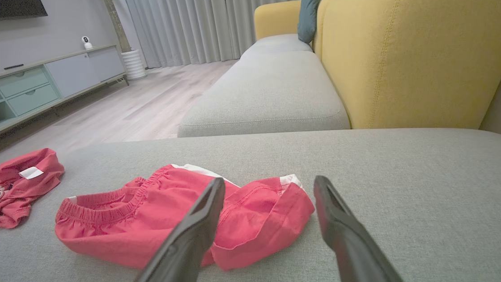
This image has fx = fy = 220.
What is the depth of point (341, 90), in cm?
79.6
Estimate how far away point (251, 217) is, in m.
0.247
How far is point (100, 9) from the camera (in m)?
2.837
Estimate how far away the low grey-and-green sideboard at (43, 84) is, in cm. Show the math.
Physical span: about 38.1 cm
Opposite edges: (34, 63), (53, 106)
Span in pixels = sqrt((53 - 34)^2 + (106 - 63)^2) = 47 px
Depth = focal length * physical span / span in pixels = 220 * 38.1 / 47 = 178.3 cm
